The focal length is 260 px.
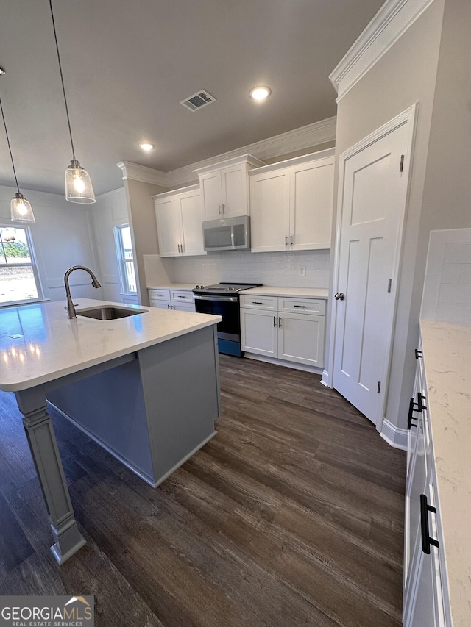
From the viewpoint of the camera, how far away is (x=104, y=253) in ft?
18.7

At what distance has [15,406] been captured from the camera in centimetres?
246

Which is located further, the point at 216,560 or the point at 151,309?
the point at 151,309

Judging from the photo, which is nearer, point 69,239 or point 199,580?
point 199,580

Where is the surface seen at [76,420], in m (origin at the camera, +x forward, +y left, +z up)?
(2.09, 1.29, -0.87)

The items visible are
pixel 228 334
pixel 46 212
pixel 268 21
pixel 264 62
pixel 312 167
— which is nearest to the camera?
pixel 268 21

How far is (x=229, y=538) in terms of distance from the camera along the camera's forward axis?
1.25 meters

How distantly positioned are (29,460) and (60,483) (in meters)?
0.91

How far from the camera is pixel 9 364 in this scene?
1.07 metres

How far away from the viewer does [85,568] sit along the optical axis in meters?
1.14

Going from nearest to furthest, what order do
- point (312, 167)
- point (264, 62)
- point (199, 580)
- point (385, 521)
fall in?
point (199, 580) → point (385, 521) → point (264, 62) → point (312, 167)

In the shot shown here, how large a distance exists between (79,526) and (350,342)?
2187 mm

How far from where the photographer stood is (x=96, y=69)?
6.48 ft

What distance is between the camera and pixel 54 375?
1.00 metres

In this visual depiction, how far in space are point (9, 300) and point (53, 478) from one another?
4.98m

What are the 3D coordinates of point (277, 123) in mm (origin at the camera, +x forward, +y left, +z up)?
(2838, -468, 2110)

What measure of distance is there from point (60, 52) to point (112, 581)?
10.3 ft

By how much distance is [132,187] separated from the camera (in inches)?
155

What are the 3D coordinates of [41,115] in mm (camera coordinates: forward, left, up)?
(2510, 1898, 1945)

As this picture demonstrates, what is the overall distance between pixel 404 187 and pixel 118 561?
8.18 ft

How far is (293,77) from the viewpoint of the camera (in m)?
2.13

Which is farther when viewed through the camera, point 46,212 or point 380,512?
point 46,212

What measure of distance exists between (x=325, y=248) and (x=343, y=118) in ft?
3.74
